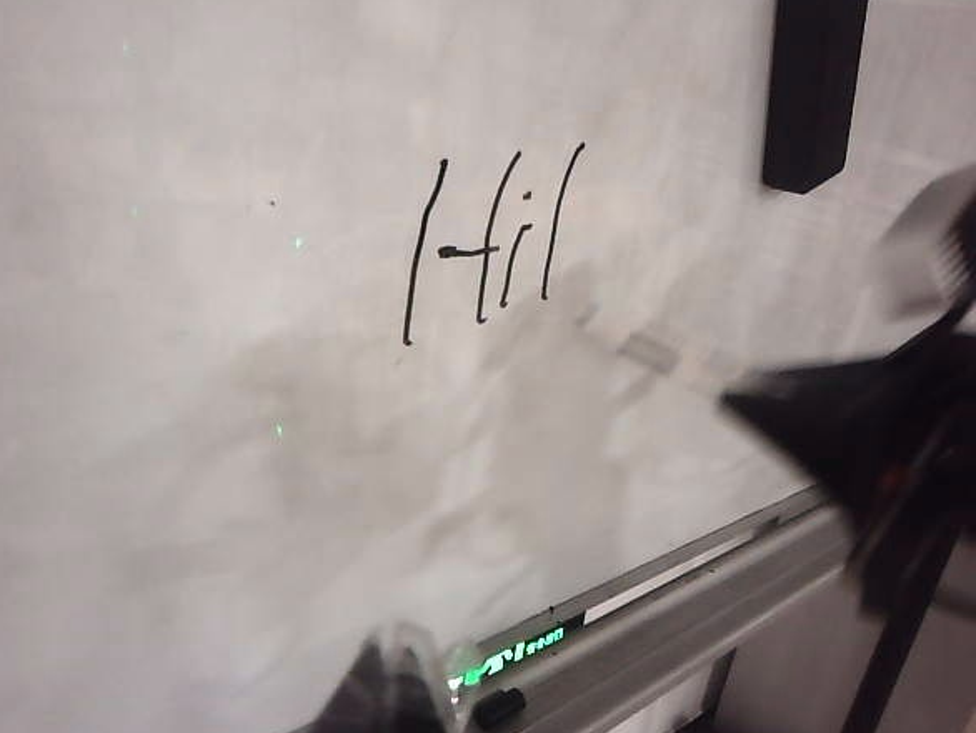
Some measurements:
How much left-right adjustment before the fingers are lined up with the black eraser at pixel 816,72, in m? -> 0.202 m right
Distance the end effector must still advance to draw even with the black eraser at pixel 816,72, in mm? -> ~378 mm
